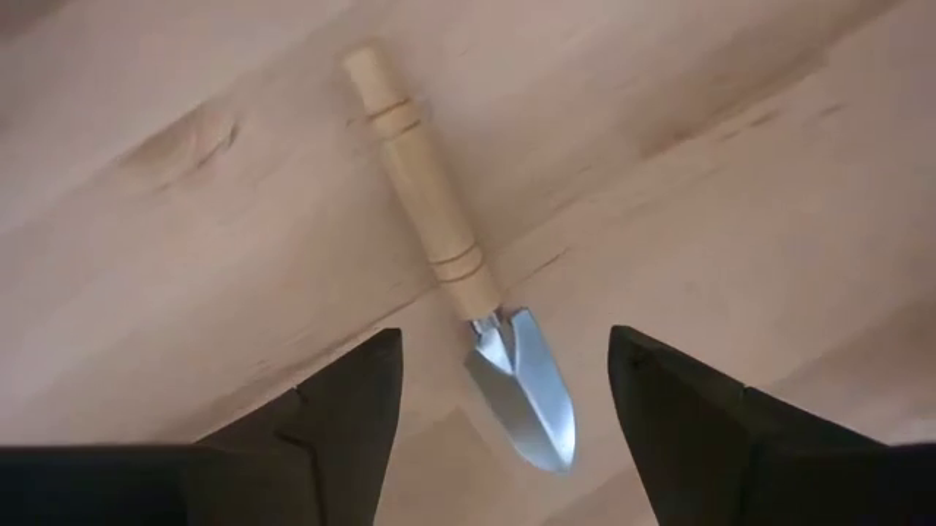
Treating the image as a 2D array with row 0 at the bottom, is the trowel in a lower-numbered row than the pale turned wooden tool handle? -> yes
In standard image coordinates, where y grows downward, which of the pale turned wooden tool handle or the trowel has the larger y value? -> the trowel
